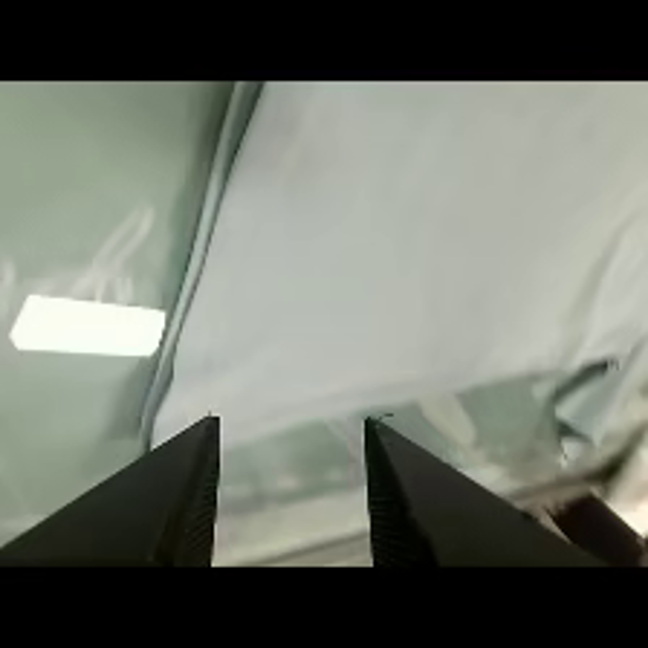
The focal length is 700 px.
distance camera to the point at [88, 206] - 20.3 centimetres
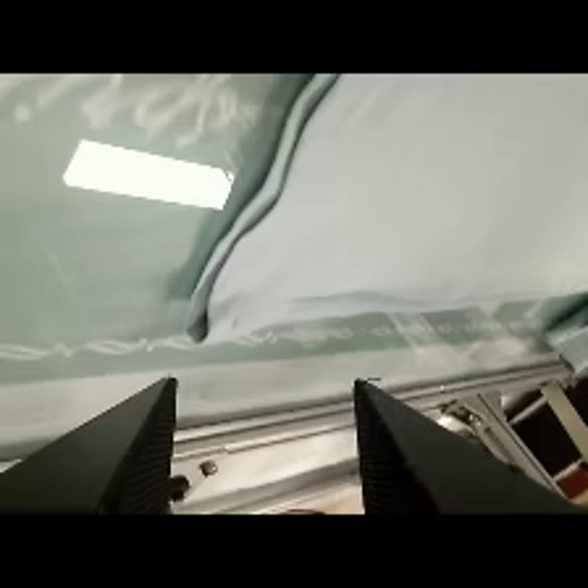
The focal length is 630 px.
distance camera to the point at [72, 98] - 16.7 centimetres
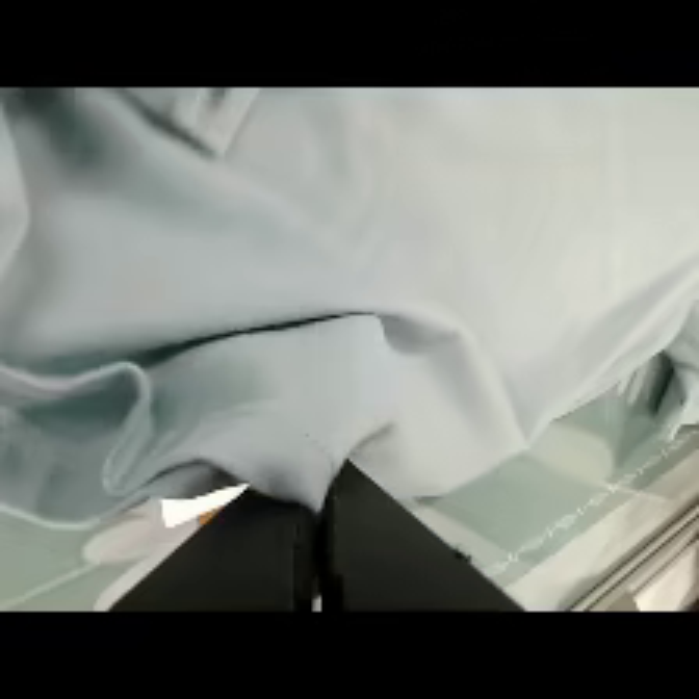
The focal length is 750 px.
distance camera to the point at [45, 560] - 23.1 centimetres
